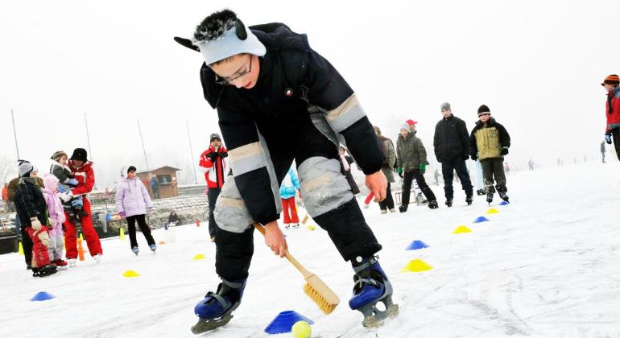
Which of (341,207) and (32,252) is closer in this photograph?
(341,207)

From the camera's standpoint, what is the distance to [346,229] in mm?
2174

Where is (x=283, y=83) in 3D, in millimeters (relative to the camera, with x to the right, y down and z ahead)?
(-126, -399, 2171)

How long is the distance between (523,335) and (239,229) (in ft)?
4.36

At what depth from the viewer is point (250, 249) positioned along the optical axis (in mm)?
2426

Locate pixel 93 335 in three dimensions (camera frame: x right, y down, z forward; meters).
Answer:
(-1.18, 0.91, 2.52)

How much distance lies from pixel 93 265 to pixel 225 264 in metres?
5.23

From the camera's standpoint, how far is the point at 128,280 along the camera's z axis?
15.7 ft

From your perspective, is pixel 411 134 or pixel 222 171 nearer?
pixel 222 171

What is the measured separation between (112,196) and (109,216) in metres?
5.05

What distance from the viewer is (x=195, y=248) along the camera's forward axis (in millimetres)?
7886

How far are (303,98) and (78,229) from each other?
15921mm

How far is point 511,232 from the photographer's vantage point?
173 inches

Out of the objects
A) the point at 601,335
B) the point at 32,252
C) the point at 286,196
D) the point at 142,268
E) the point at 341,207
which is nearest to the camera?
the point at 601,335

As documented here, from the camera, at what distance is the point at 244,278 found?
2462mm

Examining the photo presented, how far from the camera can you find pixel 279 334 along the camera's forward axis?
2.13m

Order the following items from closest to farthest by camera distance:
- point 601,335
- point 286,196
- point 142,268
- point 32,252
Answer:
1. point 601,335
2. point 142,268
3. point 32,252
4. point 286,196

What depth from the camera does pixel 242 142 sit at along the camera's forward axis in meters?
2.27

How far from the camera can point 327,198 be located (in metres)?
2.18

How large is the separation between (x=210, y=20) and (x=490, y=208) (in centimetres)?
595

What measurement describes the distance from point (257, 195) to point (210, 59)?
0.66 m

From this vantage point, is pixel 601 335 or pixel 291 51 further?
pixel 291 51

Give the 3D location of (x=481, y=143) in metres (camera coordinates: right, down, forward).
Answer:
(2.91, -0.43, 7.98)
